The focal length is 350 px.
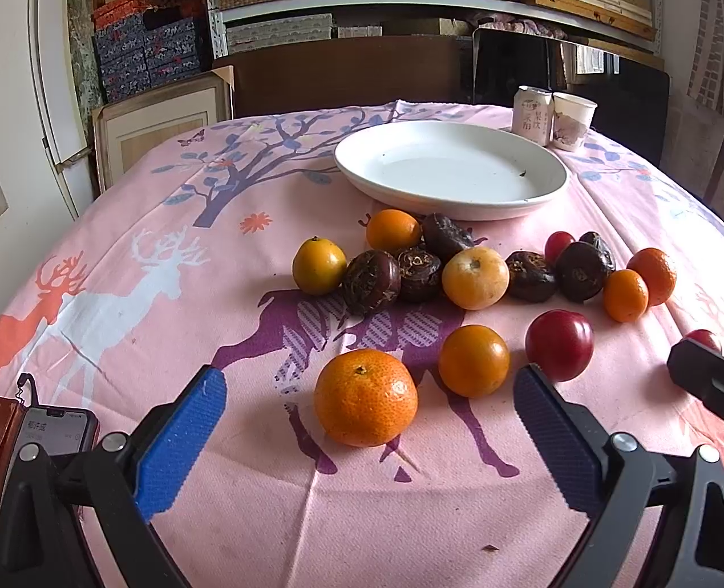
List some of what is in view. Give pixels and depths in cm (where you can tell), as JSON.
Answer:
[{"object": "empty white plate", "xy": [451, 170], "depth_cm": 37.8}, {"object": "red plum", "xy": [559, 347], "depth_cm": 15.9}, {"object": "brown wallet case", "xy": [8, 443]}, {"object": "large orange", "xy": [365, 398], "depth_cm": 14.2}]

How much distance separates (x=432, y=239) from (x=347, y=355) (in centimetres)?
12.0

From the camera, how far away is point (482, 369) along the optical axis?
15.8 centimetres

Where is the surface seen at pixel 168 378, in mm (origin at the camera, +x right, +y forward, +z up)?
(-120, 190, -54)

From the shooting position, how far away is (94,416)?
0.160 meters

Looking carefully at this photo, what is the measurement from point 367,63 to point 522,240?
106.6cm

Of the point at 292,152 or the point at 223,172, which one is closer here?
the point at 223,172

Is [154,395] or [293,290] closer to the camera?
[154,395]

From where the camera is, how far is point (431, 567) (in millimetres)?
111

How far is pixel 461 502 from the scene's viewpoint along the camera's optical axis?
0.436ft

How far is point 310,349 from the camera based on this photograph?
0.208 meters

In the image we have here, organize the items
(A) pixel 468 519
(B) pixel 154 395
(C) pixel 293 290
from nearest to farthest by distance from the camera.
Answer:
1. (A) pixel 468 519
2. (B) pixel 154 395
3. (C) pixel 293 290

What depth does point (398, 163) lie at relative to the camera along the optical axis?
39.7 cm

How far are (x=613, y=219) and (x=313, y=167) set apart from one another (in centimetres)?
35.7

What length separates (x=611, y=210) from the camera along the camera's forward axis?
308 mm

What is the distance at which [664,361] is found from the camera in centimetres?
16.7

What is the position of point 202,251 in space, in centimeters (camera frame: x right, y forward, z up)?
(-14.3, 29.0, 3.7)

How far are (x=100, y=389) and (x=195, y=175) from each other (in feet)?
1.105
